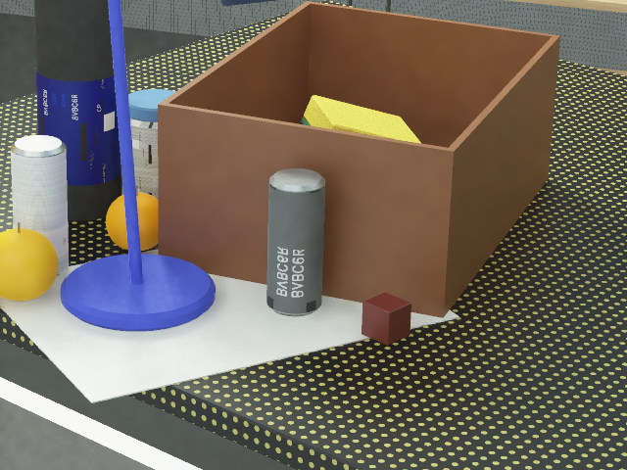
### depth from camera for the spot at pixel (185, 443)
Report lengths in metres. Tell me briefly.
Close to 3.13 m.

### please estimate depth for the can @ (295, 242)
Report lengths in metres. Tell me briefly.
Depth: 1.75 m.

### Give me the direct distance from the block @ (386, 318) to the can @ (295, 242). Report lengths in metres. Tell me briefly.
Close to 0.11 m.

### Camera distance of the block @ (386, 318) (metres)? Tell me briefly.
Approximately 1.73 m.

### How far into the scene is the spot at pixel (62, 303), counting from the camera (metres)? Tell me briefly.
About 1.79 m from the camera.

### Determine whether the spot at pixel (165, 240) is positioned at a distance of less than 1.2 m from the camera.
no

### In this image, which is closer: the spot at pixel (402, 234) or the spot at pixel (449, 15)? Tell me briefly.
The spot at pixel (402, 234) is closer.

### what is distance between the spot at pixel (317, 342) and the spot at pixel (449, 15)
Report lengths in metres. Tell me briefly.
Roughly 3.36 m.

